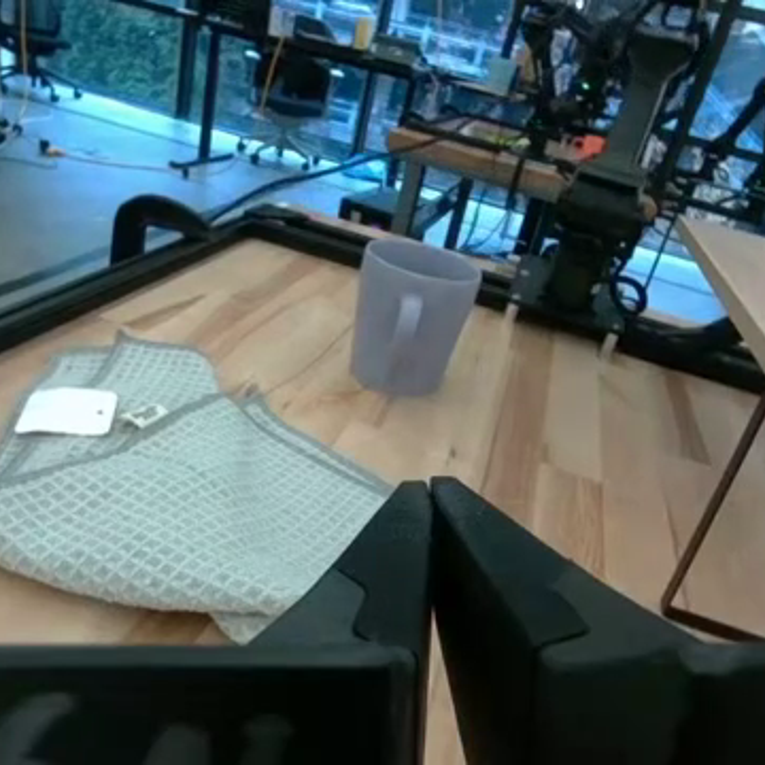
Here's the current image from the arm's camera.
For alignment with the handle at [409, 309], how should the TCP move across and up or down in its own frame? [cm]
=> right: 2.2 cm, down: 5.5 cm
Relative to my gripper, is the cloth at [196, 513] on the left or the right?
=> left
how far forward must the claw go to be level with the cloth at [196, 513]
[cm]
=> ~18.4 cm
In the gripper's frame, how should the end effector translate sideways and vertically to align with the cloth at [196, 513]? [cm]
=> left: 8.7 cm, down: 10.7 cm
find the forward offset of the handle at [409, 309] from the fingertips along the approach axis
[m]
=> ~0.373 m
